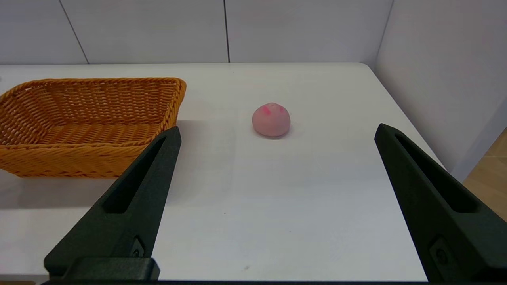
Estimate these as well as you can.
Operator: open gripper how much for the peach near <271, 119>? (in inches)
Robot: 2.4 inches
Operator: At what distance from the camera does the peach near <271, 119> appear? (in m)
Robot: 0.399 meters
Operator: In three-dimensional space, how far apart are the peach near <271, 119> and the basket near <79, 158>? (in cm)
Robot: 26.0 centimeters
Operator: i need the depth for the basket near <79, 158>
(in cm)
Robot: 30.4 centimeters
